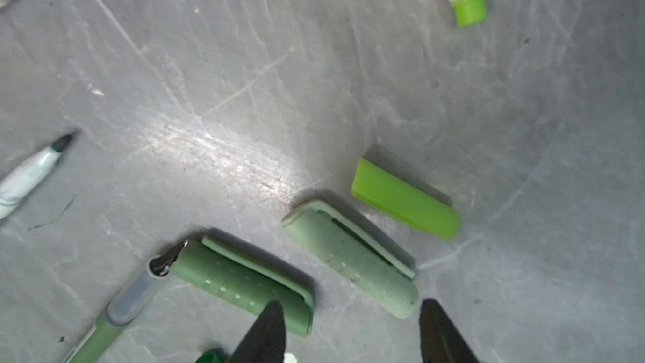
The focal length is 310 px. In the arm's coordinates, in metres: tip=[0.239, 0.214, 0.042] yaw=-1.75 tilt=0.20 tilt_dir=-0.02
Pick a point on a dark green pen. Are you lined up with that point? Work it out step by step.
Dark green pen: at (74, 360)
Going straight down, the gripper lands at: (356, 265)
Gap right in the image ~ -0.118 m
Gap up in the image ~ -0.048 m
Image right, in the arm's axes = (cos(yaw), sin(yaw)) = (cos(-1.75), sin(-1.75)) = (-0.178, -0.984)
Image up, in the arm's axes = (-sin(yaw), cos(yaw)) = (0.984, -0.178)
Move = gap right * image right + gap up * image up = -0.118 * (-0.178, -0.984) + (-0.048) * (0.984, -0.178) = (-0.026, 0.125) m
New position = tip + move = (0.239, 0.214) + (-0.026, 0.125) = (0.213, 0.339) m
Distance to move = sqrt((-0.026)**2 + 0.125**2) = 0.128 m
Lined up (within 0.02 m)? 0.128 >= 0.02, so no
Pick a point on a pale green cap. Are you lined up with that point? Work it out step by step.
Pale green cap: at (351, 258)
Going straight down, the gripper lands at: (356, 265)
Gap right in the image ~ -0.001 m
Gap up in the image ~ 0.002 m
Image right, in the arm's axes = (cos(yaw), sin(yaw)) = (cos(-1.75), sin(-1.75)) = (-0.178, -0.984)
Image up, in the arm's axes = (-sin(yaw), cos(yaw)) = (0.984, -0.178)
Move = gap right * image right + gap up * image up = -0.001 * (-0.178, -0.984) + 0.002 * (0.984, -0.178) = (0.002, 0.001) m
New position = tip + move = (0.239, 0.214) + (0.002, 0.001) = (0.241, 0.215) m
Distance to move = sqrt(0.002**2 + 0.001**2) = 0.002 m
Lined up (within 0.02 m)? 0.002 < 0.02, so yes
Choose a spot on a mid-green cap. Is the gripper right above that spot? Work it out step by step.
Mid-green cap: at (244, 282)
Going straight down, the gripper lands at: (356, 265)
Gap right in the image ~ -0.043 m
Gap up in the image ~ -0.009 m
Image right, in the arm's axes = (cos(yaw), sin(yaw)) = (cos(-1.75), sin(-1.75)) = (-0.178, -0.984)
Image up, in the arm's axes = (-sin(yaw), cos(yaw)) = (0.984, -0.178)
Move = gap right * image right + gap up * image up = -0.043 * (-0.178, -0.984) + (-0.009) * (0.984, -0.178) = (-0.001, 0.044) m
New position = tip + move = (0.239, 0.214) + (-0.001, 0.044) = (0.238, 0.258) m
Distance to move = sqrt((-0.001)**2 + 0.044**2) = 0.044 m
Lined up (within 0.02 m)? 0.044 >= 0.02, so no
